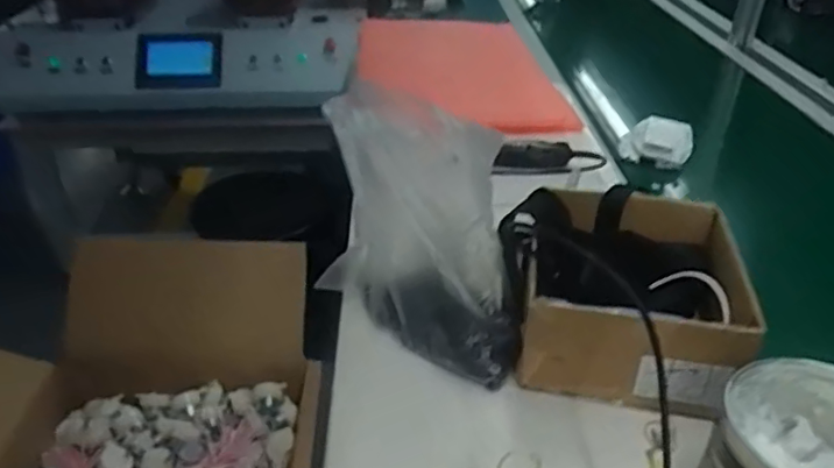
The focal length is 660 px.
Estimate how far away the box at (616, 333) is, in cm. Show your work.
Edges: (523, 324), (765, 324)
Physical size ≈ 23.8 cm
Size in the image = 765 − 523 = 242 px
Depth = focal length × physical size ÷ size in the image = 660 × 23.8 ÷ 242 = 64.9 cm
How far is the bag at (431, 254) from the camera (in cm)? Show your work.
Edges: (356, 81), (495, 388)
Physical size ≈ 34.1 cm
Size in the image = √((495 − 356)² + (388 − 81)²) = 337 px
Depth = focal length × physical size ÷ size in the image = 660 × 34.1 ÷ 337 = 66.8 cm
